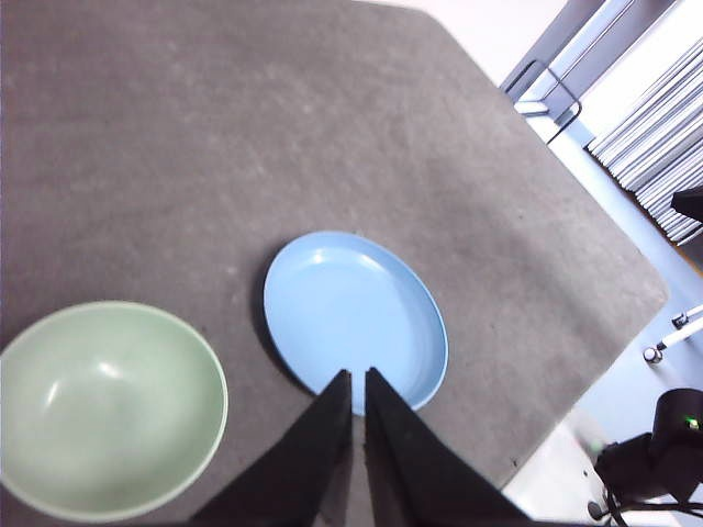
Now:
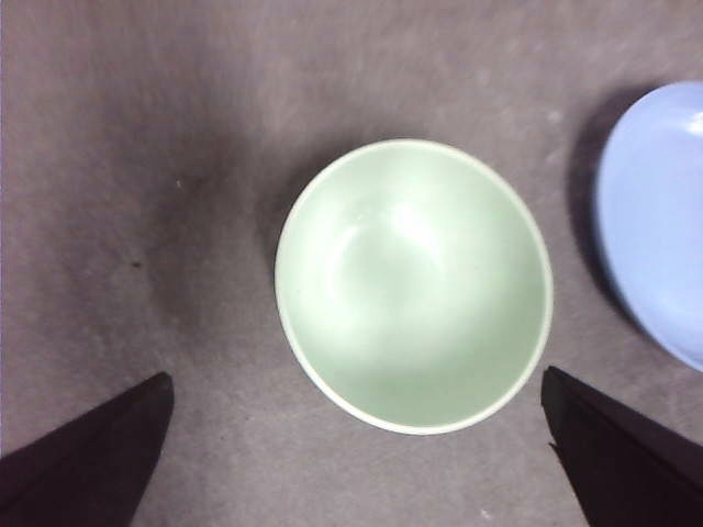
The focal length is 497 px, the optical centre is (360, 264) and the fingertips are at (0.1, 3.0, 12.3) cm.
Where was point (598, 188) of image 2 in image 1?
[265, 313]
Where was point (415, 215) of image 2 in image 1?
[119, 362]
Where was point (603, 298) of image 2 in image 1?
[295, 388]
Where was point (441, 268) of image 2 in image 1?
[147, 396]
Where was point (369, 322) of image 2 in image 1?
[92, 455]
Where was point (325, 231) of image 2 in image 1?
[30, 391]
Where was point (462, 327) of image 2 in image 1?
[173, 435]
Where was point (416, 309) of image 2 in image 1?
[133, 432]
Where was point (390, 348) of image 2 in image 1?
[116, 468]
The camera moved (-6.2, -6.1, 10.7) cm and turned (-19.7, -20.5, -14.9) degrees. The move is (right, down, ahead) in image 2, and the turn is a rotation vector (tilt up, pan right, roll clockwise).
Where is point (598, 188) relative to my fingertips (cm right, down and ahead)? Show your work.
Match in image 1: (265, 313)
Lens distortion: small
With the camera's turn undone = (265, 313) rotated by (19.7, 20.5, 14.9) degrees = (458, 136)
Shift in x = 458 - 598 = -140 px
Pixels from centre = 458 - 360 = 98 px
Depth = (focal length * move right - pixels from centre * move ahead) / shift = (497 * (-6.2) - 98 * 10.7) / (-140) = (-3081.4 - 1048.6) / (-140) = -4130 / (-140) = 29.5 cm
Right of the camera = (x - centre x) * depth / focal length = (598 - 360) * 29.5 / 497 = 14.1 cm
Down from the camera = (y - centre y) * depth / focal length = (188 - 264) * 29.5 / 497 = -4.5 cm
Offset = (right, down, depth) - fingertips = (14.1, -4.5, 29.5) - (0.1, 3.0, 12.3) = (14.0, -7.5, 17.2) cm
Between the fingers? no
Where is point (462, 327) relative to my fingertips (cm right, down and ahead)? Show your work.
Match in image 1: (173, 435)
Lens distortion: small
With the camera's turn undone = (173, 435) rotated by (19.7, 20.5, 14.9) degrees = (350, 227)
Shift in x = 350 - 462 = -112 px
Pixels from centre = 350 - 360 = -10 px
Depth = (focal length * move right - pixels from centre * move ahead) / shift = (497 * (-6.2) - (-10) * 10.7) / (-112) = (-3081.4 - (-107)) / (-112) = -2974.4 / (-112) = 26.6 cm
Right of the camera = (x - centre x) * depth / focal length = (462 - 360) * 26.6 / 497 = 5.5 cm
Down from the camera = (y - centre y) * depth / focal length = (327 - 264) * 26.6 / 497 = 3.4 cm
Offset = (right, down, depth) - fingertips = (5.5, 3.4, 26.6) - (0.1, 3.0, 12.3) = (5.4, 0.4, 14.3) cm
Between the fingers? no
